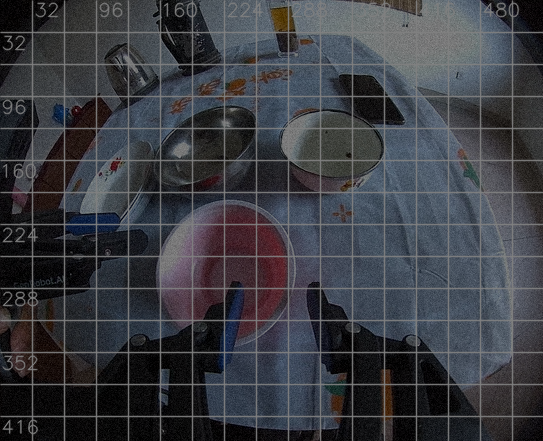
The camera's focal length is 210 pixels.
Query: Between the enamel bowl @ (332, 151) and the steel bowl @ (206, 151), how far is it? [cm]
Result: 15.8
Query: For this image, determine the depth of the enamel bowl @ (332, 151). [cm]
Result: 23.7
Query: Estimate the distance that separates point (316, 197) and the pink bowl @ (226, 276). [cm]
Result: 12.4
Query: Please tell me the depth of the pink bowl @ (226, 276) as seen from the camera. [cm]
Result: 19.8
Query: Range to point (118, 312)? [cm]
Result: 20.3
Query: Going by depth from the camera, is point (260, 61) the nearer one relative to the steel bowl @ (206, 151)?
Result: no
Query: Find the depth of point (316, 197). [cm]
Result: 21.6
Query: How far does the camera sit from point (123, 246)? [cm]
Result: 12.2
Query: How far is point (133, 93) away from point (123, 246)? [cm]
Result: 70.3
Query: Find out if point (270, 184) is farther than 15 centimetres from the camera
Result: yes
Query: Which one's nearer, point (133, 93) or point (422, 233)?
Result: point (422, 233)
